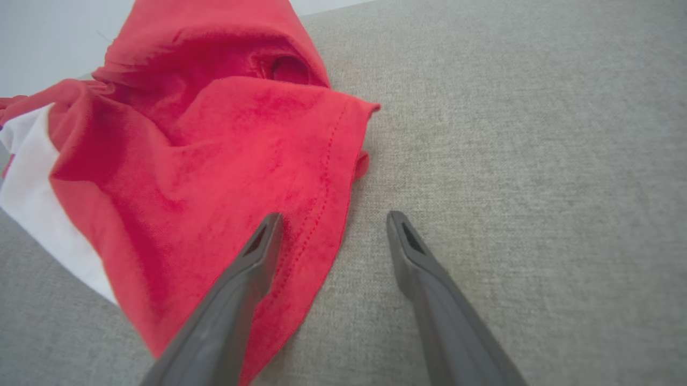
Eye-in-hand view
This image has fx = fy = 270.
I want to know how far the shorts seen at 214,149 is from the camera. About 127 mm.
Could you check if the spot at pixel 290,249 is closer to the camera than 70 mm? Nope.
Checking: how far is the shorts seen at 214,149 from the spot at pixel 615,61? The distance is about 201 mm.
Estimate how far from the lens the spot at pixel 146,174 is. The camera is 130 mm from the spot at pixel 146,174.
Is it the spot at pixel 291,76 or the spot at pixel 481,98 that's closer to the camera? I'd say the spot at pixel 481,98.
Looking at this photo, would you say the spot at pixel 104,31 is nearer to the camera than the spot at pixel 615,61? Nope.
